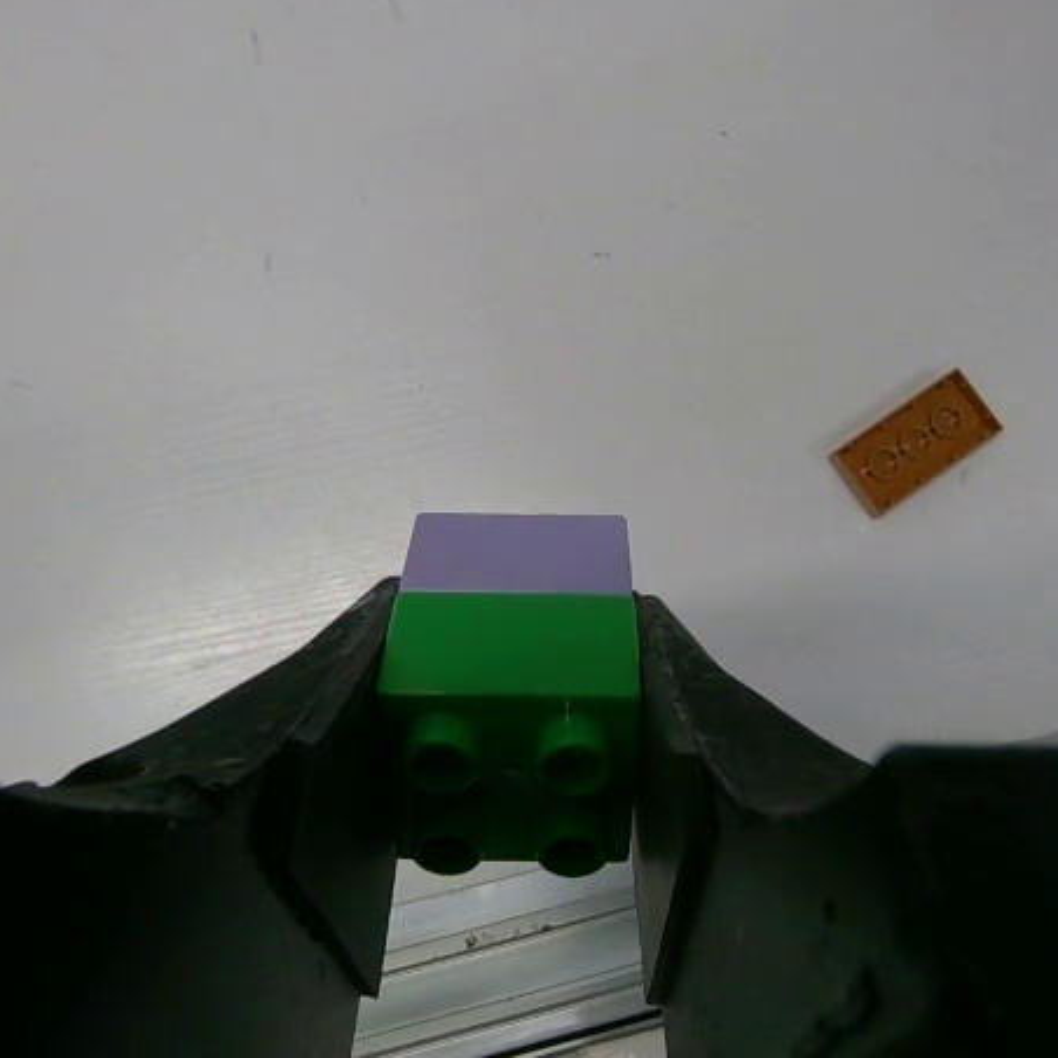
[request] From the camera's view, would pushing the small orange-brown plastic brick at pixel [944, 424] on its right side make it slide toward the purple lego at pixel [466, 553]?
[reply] Yes
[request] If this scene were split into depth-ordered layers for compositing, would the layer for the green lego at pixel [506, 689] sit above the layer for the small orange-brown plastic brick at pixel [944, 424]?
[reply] Yes
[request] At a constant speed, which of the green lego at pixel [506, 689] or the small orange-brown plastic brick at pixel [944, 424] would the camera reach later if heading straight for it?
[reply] The small orange-brown plastic brick
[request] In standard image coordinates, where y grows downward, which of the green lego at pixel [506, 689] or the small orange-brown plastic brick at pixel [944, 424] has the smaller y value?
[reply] The small orange-brown plastic brick
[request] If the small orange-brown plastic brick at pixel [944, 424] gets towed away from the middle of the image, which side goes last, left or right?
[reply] Left
